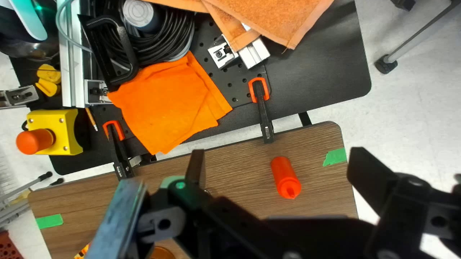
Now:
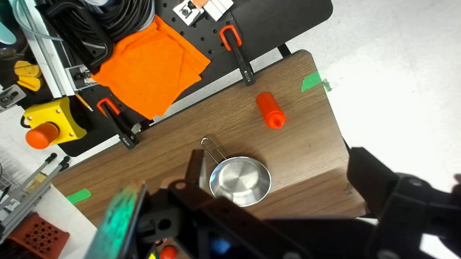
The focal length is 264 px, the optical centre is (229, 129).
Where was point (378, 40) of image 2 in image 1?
[405, 140]
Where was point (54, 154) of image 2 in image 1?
[50, 173]
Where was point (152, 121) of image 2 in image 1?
[154, 157]
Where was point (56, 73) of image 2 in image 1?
[74, 82]
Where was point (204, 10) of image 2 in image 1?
[238, 56]
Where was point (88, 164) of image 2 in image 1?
[71, 187]
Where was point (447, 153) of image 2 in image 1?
out of view
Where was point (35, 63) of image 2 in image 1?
[59, 69]
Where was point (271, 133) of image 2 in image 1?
[279, 205]
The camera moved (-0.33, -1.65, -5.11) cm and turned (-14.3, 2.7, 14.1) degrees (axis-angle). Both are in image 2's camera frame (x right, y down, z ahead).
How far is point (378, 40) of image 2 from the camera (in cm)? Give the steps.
In image 1: (405, 140)
Lens distortion: small
Without the rotation = (405, 140) rotated by (14.3, -2.7, -14.1) degrees = (384, 32)
Shift in y = 32 - 40 = -8 px, too small to triangulate
Depth ≈ 116.4 cm
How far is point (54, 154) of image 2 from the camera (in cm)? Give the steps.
In image 1: (50, 173)
Lens distortion: small
Without the rotation = (50, 173) rotated by (14.3, -2.7, -14.1) degrees = (46, 152)
Shift in x = 46 - 54 = -8 px, too small to triangulate
Depth ≈ 130.5 cm
